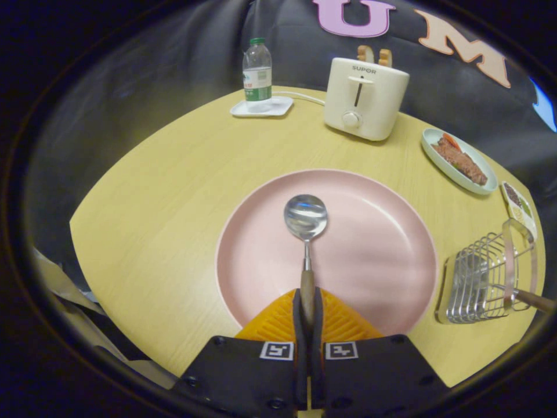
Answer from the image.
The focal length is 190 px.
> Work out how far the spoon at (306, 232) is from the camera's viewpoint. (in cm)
18.2
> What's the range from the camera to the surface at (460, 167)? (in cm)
20.4
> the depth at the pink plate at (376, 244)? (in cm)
17.0
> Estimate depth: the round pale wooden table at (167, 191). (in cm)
26.0
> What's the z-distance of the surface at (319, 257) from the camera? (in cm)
17.2
